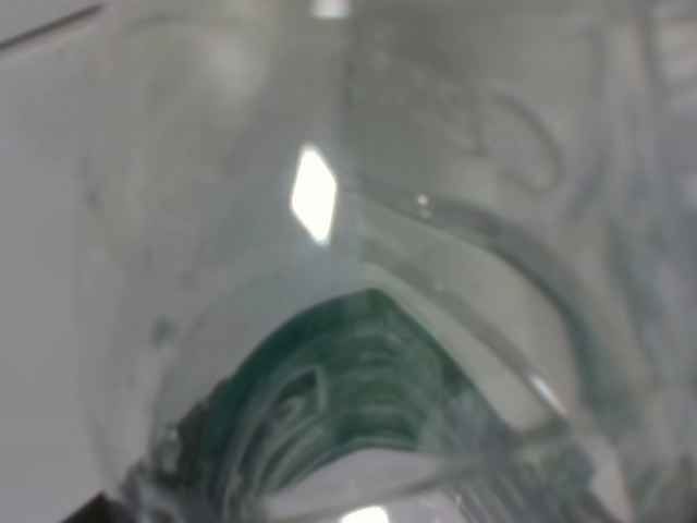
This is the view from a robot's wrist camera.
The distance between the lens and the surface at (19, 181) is 30.2cm.
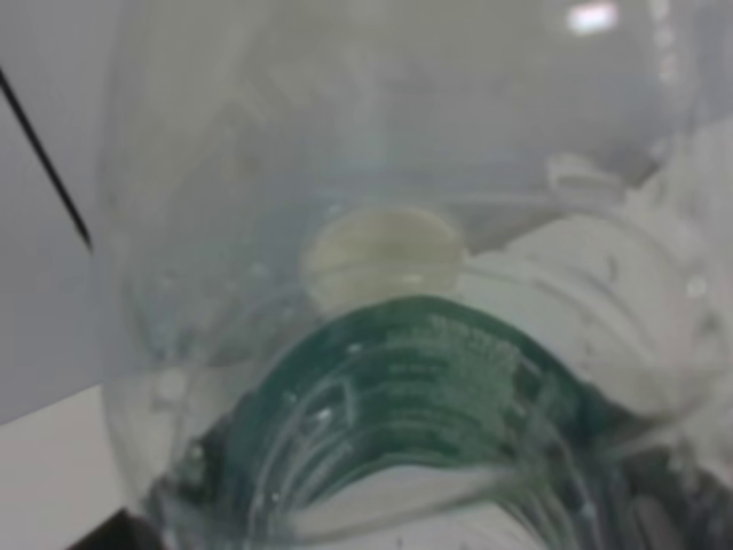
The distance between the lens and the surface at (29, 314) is 36.6cm.
